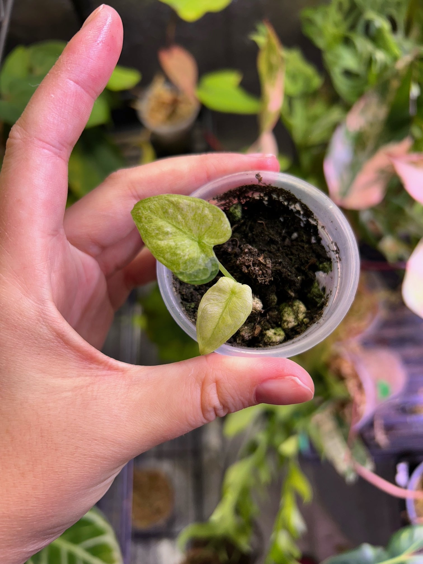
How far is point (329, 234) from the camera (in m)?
0.134
